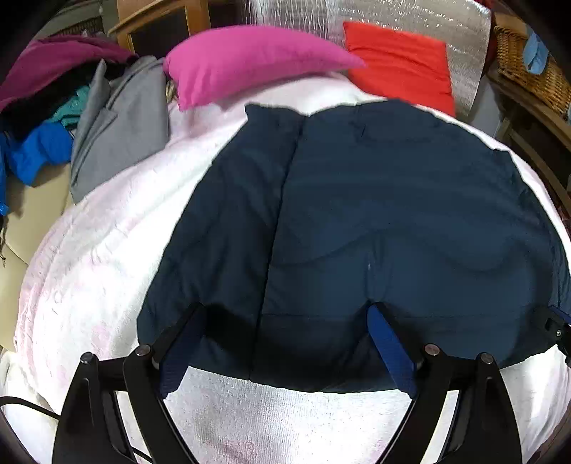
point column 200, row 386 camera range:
13.0 cm.
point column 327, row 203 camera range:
14.4 cm.
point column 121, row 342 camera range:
14.4 cm.
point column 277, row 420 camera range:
11.5 cm.
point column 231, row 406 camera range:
12.2 cm.
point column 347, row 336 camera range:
10.3 cm.
